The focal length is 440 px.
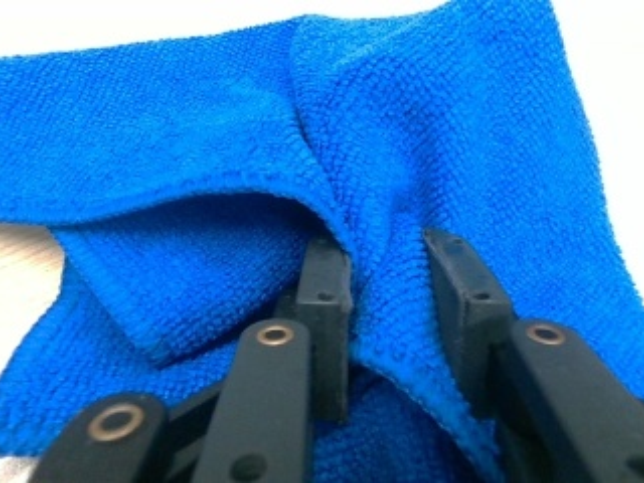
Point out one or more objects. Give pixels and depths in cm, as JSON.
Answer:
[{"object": "crumpled blue microfibre cloth", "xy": [216, 151], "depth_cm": 9.6}]

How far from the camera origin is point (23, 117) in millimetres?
105

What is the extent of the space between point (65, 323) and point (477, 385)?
81 millimetres

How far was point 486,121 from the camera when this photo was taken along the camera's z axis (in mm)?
104

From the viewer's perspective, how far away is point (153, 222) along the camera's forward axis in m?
0.097

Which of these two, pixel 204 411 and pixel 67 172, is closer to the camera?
pixel 204 411

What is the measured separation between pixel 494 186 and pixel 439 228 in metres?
0.017

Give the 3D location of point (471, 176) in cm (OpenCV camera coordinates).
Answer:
(3.6, -1.6, 10.3)

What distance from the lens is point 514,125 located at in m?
0.105

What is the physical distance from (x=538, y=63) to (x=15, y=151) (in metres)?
0.125

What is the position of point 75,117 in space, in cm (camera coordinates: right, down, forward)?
(-6.1, -3.1, 11.0)

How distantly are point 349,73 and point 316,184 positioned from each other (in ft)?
0.094

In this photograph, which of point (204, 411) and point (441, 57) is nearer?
point (204, 411)

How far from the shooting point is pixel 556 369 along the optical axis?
5.9 cm

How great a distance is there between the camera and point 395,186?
0.104m

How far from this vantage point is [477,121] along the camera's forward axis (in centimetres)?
10.3

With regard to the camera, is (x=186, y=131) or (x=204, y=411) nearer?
(x=204, y=411)

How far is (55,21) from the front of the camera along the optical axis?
0.161 metres
